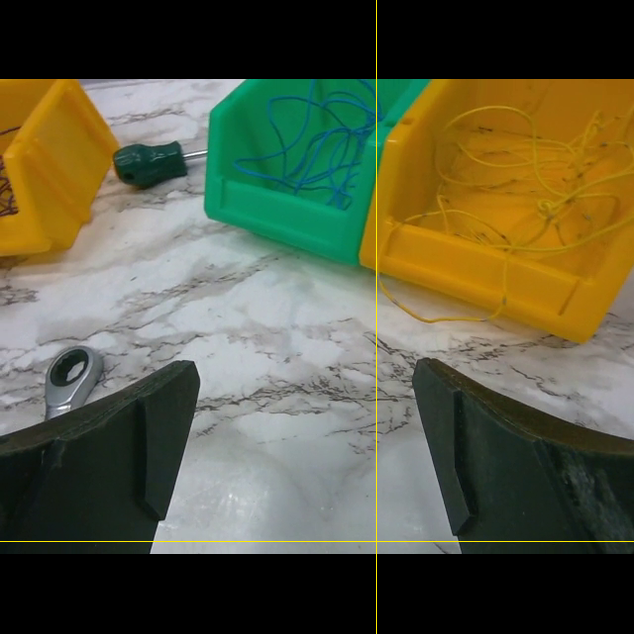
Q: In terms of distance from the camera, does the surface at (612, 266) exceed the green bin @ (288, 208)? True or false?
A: False
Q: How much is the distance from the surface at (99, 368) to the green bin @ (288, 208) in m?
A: About 0.156 m, straight-line.
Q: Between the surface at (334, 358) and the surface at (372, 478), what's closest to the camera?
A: It's the surface at (372, 478).
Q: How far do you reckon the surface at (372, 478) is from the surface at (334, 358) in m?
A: About 0.068 m apart.
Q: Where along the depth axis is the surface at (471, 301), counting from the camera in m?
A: 0.201 m.
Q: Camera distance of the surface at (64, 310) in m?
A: Estimated at 0.286 m.
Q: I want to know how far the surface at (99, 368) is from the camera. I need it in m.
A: About 0.245 m from the camera.
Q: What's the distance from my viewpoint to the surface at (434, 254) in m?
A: Approximately 0.201 m.
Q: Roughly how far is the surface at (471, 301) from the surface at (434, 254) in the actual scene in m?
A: It comes to 0.031 m.
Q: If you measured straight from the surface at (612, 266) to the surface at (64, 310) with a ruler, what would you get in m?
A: I get 0.338 m.
